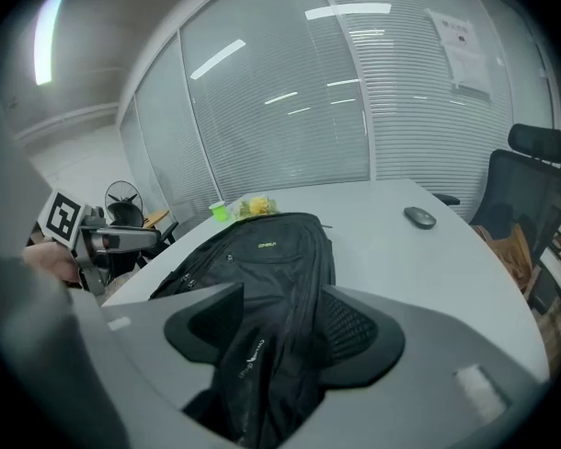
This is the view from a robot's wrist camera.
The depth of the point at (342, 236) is thirty-two centimetres.
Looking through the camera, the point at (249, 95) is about sixty centimetres away.
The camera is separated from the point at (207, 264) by twenty-nine centimetres.
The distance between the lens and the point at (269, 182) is eighty-six centimetres.
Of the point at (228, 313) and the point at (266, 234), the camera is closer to the point at (228, 313).
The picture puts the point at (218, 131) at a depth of seventy-nine centimetres.
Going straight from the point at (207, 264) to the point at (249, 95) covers eighty-nine centimetres.
